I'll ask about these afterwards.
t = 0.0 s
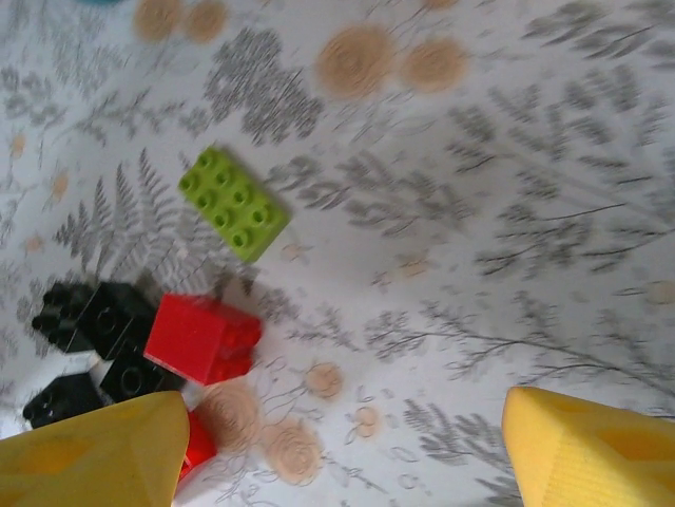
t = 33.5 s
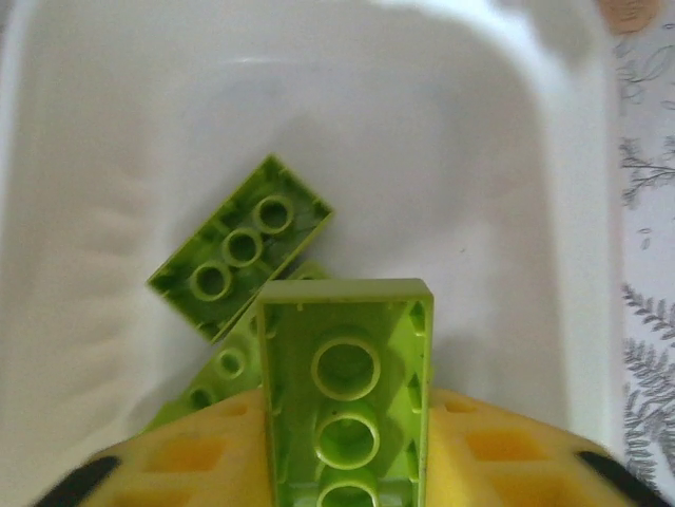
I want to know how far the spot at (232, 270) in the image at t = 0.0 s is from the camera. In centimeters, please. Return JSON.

{"value_cm": 22.3}

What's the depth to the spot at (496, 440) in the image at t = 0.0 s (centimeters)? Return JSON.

{"value_cm": 17.1}

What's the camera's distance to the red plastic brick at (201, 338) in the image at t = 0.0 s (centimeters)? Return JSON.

{"value_cm": 18.7}

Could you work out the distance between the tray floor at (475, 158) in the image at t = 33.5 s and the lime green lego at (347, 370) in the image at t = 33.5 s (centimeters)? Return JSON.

{"value_cm": 12.1}

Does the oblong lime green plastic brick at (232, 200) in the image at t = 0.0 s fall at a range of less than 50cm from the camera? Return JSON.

{"value": true}

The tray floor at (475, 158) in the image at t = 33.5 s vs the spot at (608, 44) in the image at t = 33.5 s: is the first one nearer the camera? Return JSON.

{"value": false}

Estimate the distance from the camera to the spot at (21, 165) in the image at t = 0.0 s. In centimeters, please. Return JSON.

{"value_cm": 29.1}

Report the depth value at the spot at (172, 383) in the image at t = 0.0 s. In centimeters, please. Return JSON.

{"value_cm": 21.3}

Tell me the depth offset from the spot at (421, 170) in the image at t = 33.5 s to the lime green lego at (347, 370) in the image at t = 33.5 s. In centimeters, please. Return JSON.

{"value_cm": -9.0}

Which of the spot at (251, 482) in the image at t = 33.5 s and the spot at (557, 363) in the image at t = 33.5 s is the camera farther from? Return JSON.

{"value": "spot at (557, 363) in the image at t = 33.5 s"}

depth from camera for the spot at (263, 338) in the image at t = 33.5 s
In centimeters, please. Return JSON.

{"value_cm": 7.8}

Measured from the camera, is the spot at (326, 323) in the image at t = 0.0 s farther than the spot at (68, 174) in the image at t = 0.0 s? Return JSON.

{"value": false}

